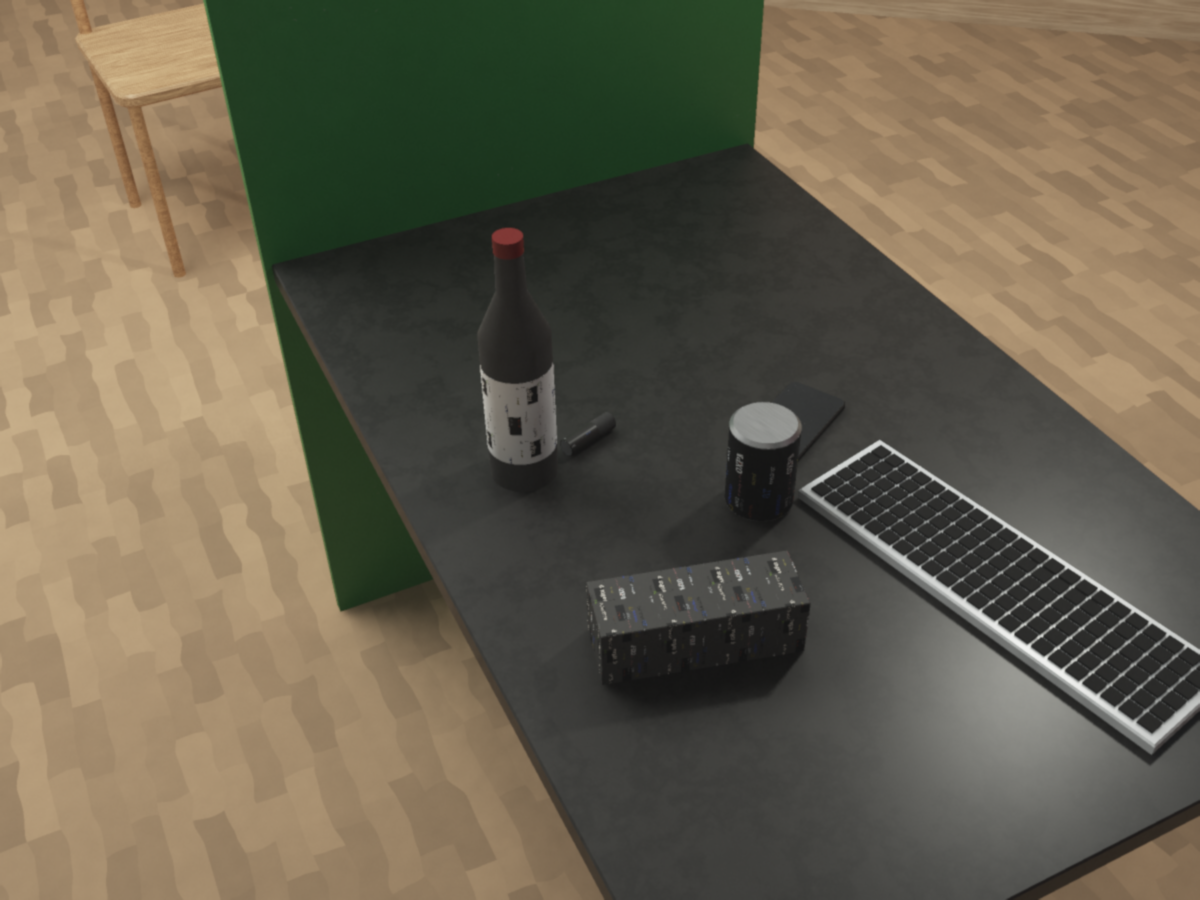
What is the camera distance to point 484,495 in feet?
4.59

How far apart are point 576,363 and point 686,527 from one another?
1.033 ft

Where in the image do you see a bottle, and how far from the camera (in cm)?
(517, 375), 129.7 cm

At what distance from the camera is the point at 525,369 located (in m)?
1.29

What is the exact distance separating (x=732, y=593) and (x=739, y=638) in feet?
0.14

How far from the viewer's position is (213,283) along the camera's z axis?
3003mm

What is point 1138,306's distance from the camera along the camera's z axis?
287.4 cm

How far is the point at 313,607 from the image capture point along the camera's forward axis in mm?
2226

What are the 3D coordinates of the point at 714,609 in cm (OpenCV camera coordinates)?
(10.5, 14.7, 117.7)

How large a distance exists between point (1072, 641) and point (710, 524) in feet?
1.23

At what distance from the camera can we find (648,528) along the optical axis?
1.36 meters

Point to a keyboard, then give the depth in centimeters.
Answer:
[1016, 593], 125.5 centimeters

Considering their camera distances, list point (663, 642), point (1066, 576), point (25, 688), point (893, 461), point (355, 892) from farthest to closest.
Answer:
1. point (25, 688)
2. point (355, 892)
3. point (893, 461)
4. point (1066, 576)
5. point (663, 642)

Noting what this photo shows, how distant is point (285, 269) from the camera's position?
174.9 cm

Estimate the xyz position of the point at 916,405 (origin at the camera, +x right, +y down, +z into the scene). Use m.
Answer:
(0.373, -0.052, 1.505)

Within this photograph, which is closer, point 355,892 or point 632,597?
point 632,597

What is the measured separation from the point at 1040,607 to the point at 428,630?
1195 millimetres

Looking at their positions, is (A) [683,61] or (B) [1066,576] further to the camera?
(A) [683,61]

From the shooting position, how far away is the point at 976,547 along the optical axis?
130.8cm
